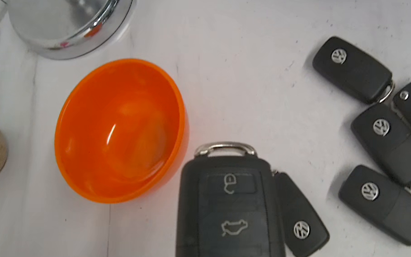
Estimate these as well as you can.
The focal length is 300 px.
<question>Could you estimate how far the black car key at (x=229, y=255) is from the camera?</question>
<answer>The range from the camera to the black car key at (x=229, y=255) is 0.081 m.</answer>
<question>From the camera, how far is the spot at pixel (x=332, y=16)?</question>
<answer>In camera coordinates, the spot at pixel (x=332, y=16) has a depth of 0.281 m.</answer>
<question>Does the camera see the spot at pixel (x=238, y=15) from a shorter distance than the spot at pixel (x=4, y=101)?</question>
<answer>Yes</answer>
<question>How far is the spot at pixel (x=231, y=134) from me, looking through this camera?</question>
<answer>The z-distance from the camera to the spot at pixel (x=231, y=134) is 0.273 m.</answer>
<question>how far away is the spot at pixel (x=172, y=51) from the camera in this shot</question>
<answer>The z-distance from the camera to the spot at pixel (x=172, y=51) is 0.317 m.</answer>
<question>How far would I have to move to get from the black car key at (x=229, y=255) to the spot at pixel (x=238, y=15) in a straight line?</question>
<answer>Going straight from the black car key at (x=229, y=255) to the spot at pixel (x=238, y=15) covers 0.267 m.</answer>
